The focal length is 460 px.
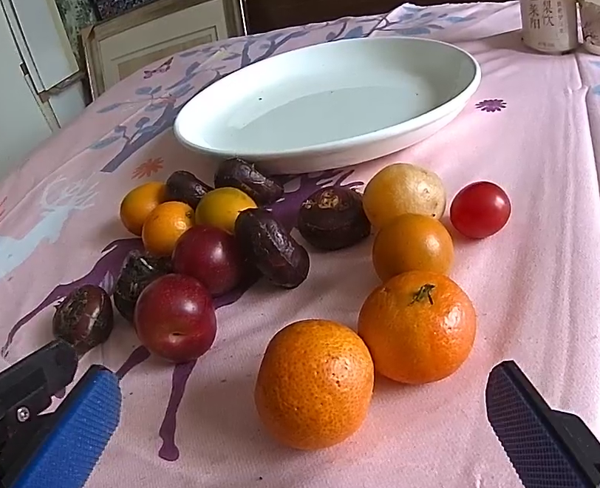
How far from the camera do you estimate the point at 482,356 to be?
17.1cm

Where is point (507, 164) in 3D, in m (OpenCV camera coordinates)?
(0.132, -0.050, 0.266)

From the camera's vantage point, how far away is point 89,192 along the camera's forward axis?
1.295 ft

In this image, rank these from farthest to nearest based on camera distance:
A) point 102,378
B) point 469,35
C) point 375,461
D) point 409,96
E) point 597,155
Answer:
point 469,35, point 409,96, point 597,155, point 375,461, point 102,378

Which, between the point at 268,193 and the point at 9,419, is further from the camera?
the point at 268,193

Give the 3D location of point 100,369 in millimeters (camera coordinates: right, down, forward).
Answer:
(-49, 31, 102)

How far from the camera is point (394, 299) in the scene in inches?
6.38

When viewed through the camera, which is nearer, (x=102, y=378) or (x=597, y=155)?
(x=102, y=378)

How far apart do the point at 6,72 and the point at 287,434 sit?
1551 mm

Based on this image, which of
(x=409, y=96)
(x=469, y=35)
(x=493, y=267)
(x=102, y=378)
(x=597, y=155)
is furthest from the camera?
(x=469, y=35)

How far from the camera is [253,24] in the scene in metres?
1.255

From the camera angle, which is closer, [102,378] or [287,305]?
[102,378]

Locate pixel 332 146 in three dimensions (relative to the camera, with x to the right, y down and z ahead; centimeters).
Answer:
(1.9, -5.6, 26.0)

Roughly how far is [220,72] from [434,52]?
0.308 m

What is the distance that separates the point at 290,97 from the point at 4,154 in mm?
1254

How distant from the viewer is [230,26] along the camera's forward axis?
122.4 cm

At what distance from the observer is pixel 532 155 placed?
26.7 cm

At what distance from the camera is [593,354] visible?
0.491 feet

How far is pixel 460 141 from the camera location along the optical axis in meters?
0.302

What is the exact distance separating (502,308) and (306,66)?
35.3 cm

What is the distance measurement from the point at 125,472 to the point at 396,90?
355 mm

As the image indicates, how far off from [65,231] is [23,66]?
4.298 feet

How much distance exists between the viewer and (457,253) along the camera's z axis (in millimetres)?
220
